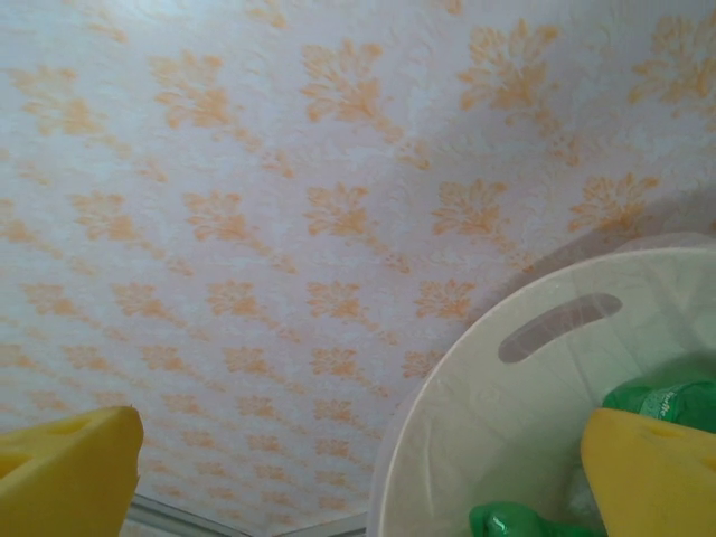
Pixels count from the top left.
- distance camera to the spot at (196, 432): 58.4 cm
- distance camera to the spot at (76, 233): 35.8 cm
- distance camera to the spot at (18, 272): 39.8 cm
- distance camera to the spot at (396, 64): 24.6 cm
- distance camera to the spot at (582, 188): 28.8 cm
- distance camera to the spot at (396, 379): 45.7 cm
